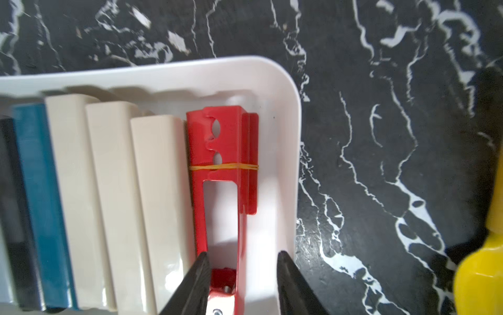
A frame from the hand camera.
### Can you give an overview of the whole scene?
A white bin rests on a black surface with white marble-like veins, and inside it are several upright white, blue and dark items beside a red piece with a yellowish band around it. Two dark gripper fingers reach in from the bottom of the view. Part of a yellow object is visible at the right edge.

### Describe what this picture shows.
A white bin holding a row of white, blue and black items and a red object sits on a dark marbled surface, with black gripper fingers at the bottom edge.

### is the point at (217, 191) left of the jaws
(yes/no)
Yes.

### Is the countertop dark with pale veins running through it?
Yes, it is.

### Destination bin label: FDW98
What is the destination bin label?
The destination bin label is FDW98.

